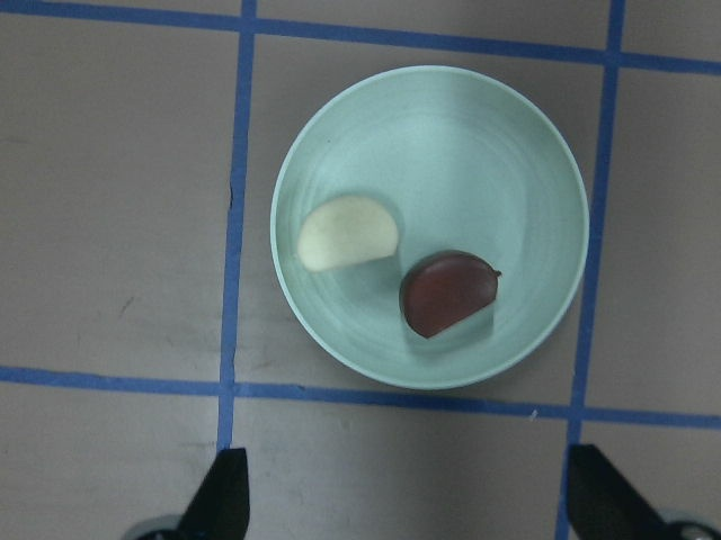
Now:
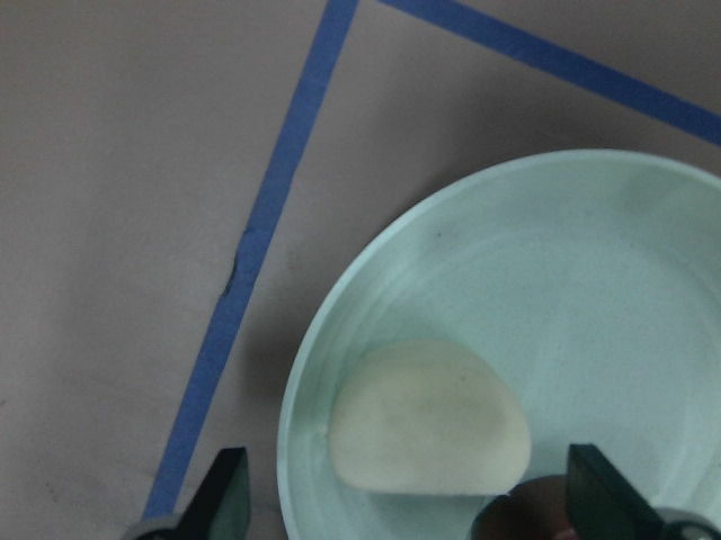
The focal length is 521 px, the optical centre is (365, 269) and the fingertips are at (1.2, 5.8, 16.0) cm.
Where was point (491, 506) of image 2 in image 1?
[407, 276]
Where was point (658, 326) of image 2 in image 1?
[466, 158]
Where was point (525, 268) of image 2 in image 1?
[383, 147]
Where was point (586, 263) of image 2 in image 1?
[414, 135]
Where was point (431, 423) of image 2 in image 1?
[342, 225]
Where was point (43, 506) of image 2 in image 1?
[167, 350]
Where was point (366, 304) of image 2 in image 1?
[303, 188]
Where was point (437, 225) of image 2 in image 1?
[324, 136]
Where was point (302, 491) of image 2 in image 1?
[295, 290]
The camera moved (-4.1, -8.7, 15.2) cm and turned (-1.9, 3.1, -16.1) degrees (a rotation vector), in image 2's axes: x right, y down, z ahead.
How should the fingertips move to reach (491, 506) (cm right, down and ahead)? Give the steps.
Same point in image 1: (407, 276)
Lens distortion: small
Corrected for the turn = (407, 276) rotated by (1.9, -3.1, 16.1) degrees = (378, 266)
Parallax in y = 266 − 506 = -240 px
Pixels from centre = 266 − 269 = -3 px
Depth = (focal length × move down − pixels from centre × move ahead) ÷ parallax = (521 × (-8.7) − (-3) × 15.2) ÷ (-240) = (-4532.7 − (-45.6)) ÷ (-240) = -4487.1 ÷ (-240) = 18.7 cm
Right of the camera = (x − centre x) × depth ÷ focal length = (491 − 365) × 18.7 ÷ 521 = 4.5 cm
Down from the camera = (y − centre y) × depth ÷ focal length = (506 − 269) × 18.7 ÷ 521 = 8.5 cm
Offset = (right, down, depth) − fingertips = (4.5, 8.5, 18.7) − (1.2, 5.8, 16.0) = (3.3, 2.7, 2.7) cm
Between the fingers? no
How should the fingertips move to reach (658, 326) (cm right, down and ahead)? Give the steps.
Same point in image 1: (466, 158)
Lens distortion: small
Corrected for the turn = (466, 158) rotated by (1.9, -3.1, 16.1) degrees = (467, 170)
Parallax in x = 467 − 658 = -191 px
Pixels from centre = 467 − 365 = 102 px
Depth = (focal length × move right − pixels from centre × move ahead) ÷ parallax = (521 × (-4.1) − 102 × 15.2) ÷ (-191) = (-2136.1 − 1550.4) ÷ (-191) = -3686.5 ÷ (-191) = 19.3 cm
Right of the camera = (x − centre x) × depth ÷ focal length = (658 − 365) × 19.3 ÷ 521 = 10.9 cm
Down from the camera = (y − centre y) × depth ÷ focal length = (326 − 269) × 19.3 ÷ 521 = 2.1 cm
Offset = (right, down, depth) − fingertips = (10.9, 2.1, 19.3) − (1.2, 5.8, 16.0) = (9.7, -3.7, 3.3) cm
Between the fingers? no
